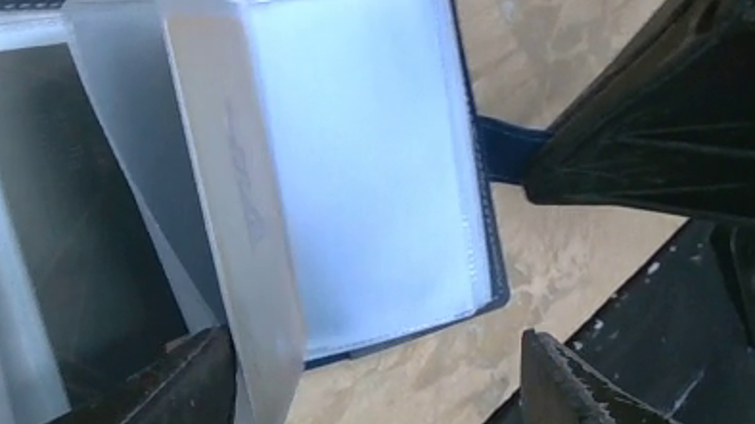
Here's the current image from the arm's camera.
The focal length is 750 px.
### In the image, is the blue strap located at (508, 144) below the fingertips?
no

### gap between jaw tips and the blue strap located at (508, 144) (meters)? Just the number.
0.104

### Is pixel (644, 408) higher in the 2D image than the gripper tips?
no

